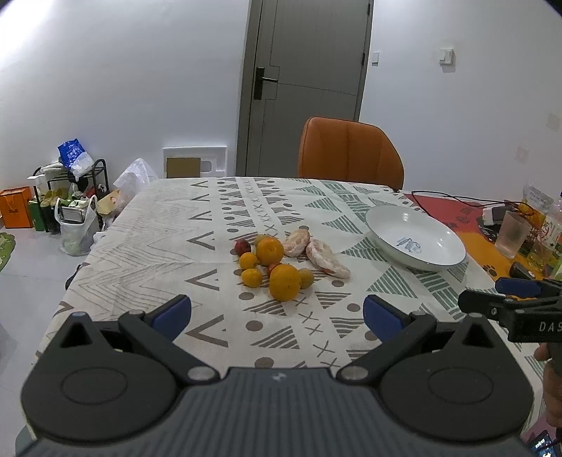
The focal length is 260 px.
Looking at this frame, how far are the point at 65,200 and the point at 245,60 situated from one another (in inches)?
60.02

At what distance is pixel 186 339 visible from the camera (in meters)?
0.240

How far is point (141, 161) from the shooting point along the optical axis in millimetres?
1508

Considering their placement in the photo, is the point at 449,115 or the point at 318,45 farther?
the point at 318,45

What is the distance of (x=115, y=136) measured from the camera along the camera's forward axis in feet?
4.915

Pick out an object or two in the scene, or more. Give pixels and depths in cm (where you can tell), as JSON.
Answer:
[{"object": "large orange", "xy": [284, 282], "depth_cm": 29.3}, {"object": "orange chair", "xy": [350, 154], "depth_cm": 96.7}, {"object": "grey door", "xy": [308, 70], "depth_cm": 154.9}, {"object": "rack", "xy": [103, 172], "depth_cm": 157.0}, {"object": "small red fruit", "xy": [242, 247], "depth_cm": 36.8}, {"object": "glass", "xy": [511, 233]}]

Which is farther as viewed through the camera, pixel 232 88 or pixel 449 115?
pixel 232 88

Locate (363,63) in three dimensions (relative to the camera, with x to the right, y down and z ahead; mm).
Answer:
(626, -1277, 1564)

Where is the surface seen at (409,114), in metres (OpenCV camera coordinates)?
(0.745, -0.691, 1.246)

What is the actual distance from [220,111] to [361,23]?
1.268 meters

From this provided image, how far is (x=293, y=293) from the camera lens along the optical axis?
0.980ft

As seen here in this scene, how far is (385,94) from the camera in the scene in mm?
1422

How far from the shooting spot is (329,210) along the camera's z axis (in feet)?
1.751

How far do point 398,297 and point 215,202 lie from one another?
15.02 inches

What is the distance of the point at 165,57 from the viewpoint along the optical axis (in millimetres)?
1307

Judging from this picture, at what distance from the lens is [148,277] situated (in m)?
0.308

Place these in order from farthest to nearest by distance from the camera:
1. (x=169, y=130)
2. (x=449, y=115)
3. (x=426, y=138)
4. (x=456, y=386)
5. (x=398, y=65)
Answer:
(x=169, y=130), (x=398, y=65), (x=426, y=138), (x=449, y=115), (x=456, y=386)

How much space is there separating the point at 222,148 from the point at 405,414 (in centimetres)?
183.6
